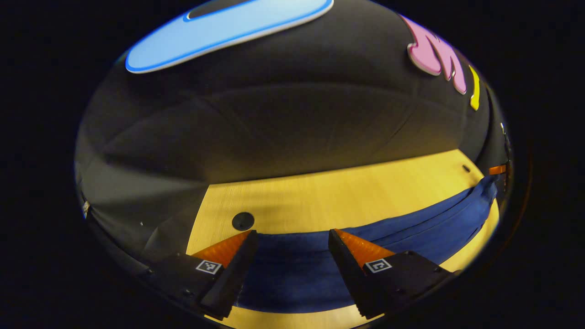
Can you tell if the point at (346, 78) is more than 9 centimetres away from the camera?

Yes

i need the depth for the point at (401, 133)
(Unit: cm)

Approximately 25.9 centimetres.

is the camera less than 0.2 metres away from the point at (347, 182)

No

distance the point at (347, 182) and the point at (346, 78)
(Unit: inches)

I'd say 11.0 inches.

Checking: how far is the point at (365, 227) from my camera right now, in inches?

About 9.8 inches from the camera.

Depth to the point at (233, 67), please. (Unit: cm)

Somewhere near 12.1 centimetres.

